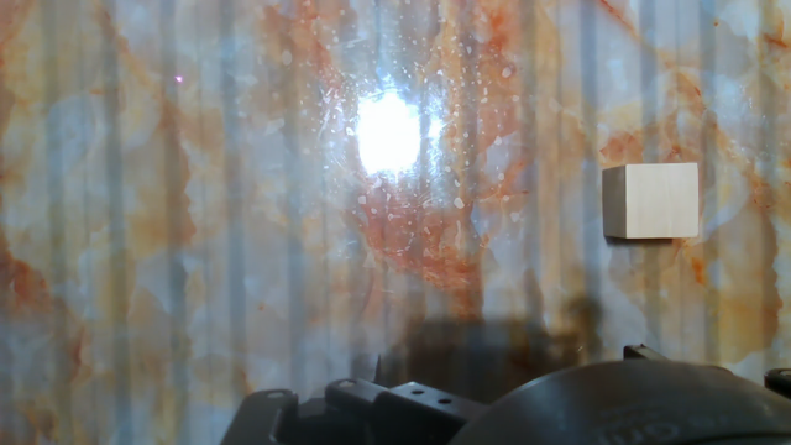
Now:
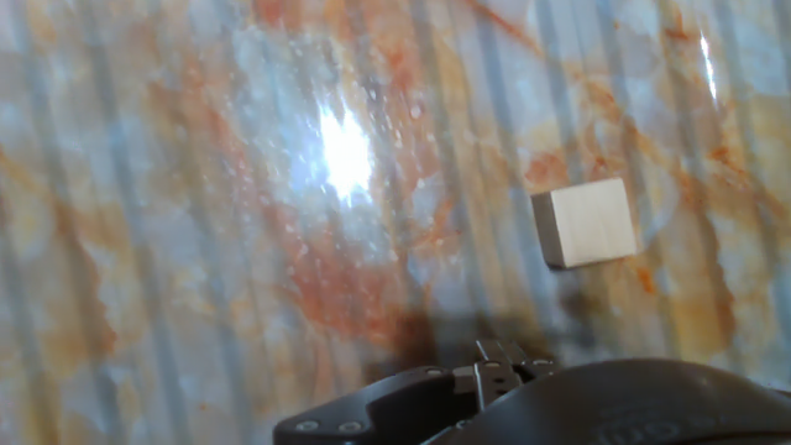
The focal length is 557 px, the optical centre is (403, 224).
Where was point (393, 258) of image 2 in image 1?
[459, 206]
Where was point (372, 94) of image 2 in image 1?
[468, 50]
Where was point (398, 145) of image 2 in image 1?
[484, 100]
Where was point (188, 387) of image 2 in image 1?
[252, 288]
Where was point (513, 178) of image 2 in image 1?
[588, 151]
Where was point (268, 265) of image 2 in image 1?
[343, 191]
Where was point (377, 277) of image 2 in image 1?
[441, 221]
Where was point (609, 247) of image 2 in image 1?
[672, 227]
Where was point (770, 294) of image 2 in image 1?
out of view
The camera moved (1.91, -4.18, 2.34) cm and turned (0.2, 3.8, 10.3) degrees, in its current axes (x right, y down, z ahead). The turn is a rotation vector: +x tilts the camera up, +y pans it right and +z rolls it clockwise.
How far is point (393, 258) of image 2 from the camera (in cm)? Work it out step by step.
Same point in image 1: (459, 206)
Lens distortion: small
Corrected for the turn = (459, 206) rotated by (-0.2, -3.8, -10.3) degrees = (418, 202)
Disparity in y = 202 - 258 = -56 px
Pixels from centre = 202 - 224 = -22 px
Depth = (focal length * move down - pixels from centre * move ahead) / disparity = (557 * (-4.18) - (-22) * 2.34) / (-56) = (-2328.26 - (-51.48)) / (-56) = -2276.78 / (-56) = 40.7 cm
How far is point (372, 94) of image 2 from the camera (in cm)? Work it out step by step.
Same point in image 1: (468, 50)
Lens distortion: small
Corrected for the turn = (468, 50) rotated by (-0.2, -3.8, -10.3) degrees = (399, 47)
Disparity in y = 47 - 94 = -47 px
Pixels from centre = 47 - 224 = -177 px
Depth = (focal length * move down - pixels from centre * move ahead) / disparity = (557 * (-4.18) - (-177) * 2.34) / (-47) = (-2328.26 - (-414.18)) / (-47) = -1914.08 / (-47) = 40.7 cm
